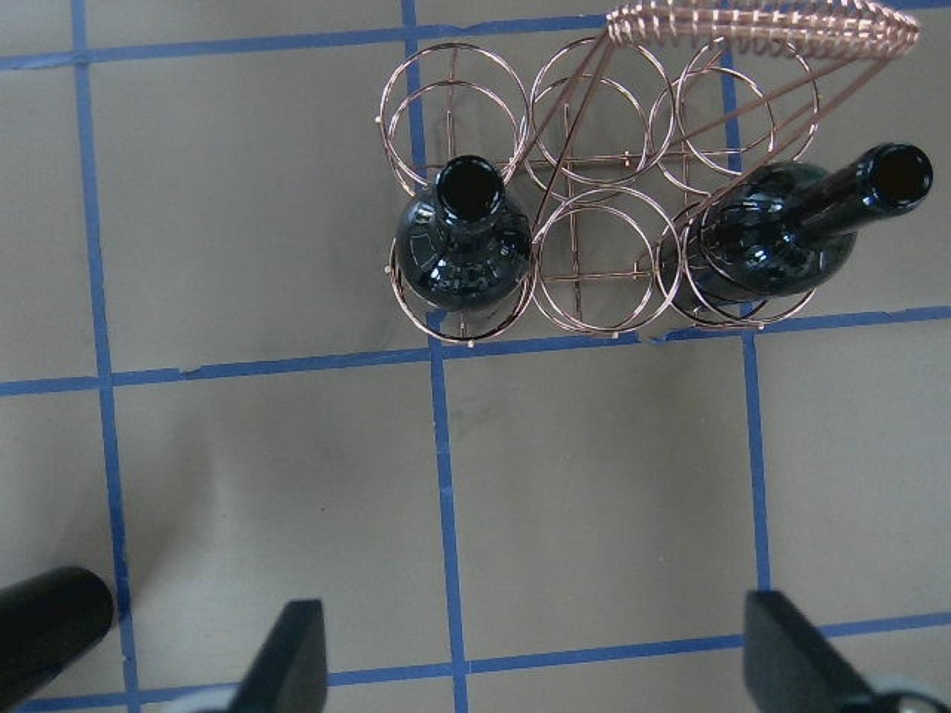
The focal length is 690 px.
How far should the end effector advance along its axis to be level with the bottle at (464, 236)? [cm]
Around 13.7 centimeters.
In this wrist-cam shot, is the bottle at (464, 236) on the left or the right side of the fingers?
Left.
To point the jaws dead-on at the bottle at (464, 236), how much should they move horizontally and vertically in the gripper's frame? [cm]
Left by 1.9 centimeters, up by 9.7 centimeters.
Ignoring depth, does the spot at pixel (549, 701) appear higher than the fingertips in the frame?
No.
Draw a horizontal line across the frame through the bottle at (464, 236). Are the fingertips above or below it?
Below.
